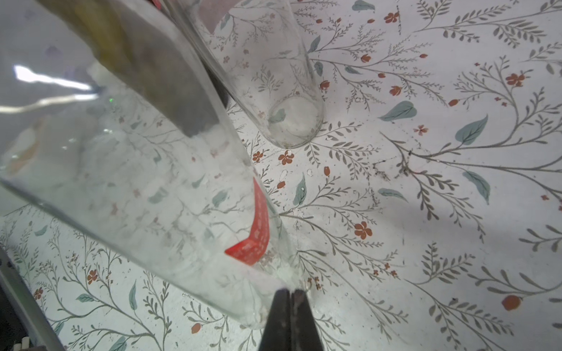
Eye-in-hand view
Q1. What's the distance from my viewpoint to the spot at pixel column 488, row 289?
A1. 16.6 cm.

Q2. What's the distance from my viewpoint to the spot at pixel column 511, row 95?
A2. 20.3 cm.

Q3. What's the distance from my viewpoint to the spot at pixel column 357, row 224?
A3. 21.4 cm.

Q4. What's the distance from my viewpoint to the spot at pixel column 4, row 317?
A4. 32.4 cm.

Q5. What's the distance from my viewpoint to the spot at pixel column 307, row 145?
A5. 26.4 cm.

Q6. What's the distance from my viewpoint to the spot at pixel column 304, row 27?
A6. 33.2 cm.

